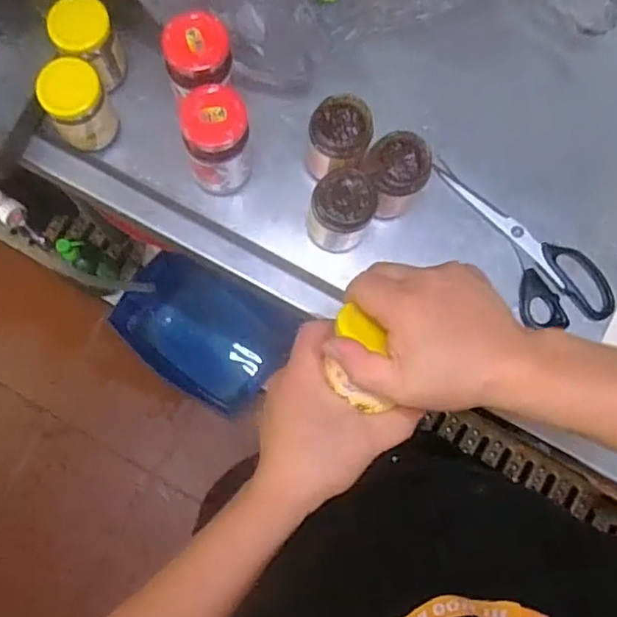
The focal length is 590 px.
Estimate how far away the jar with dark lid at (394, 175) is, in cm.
63.3
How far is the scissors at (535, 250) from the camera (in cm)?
66.1
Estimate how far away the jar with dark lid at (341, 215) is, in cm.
63.6
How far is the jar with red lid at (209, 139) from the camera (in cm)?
62.4
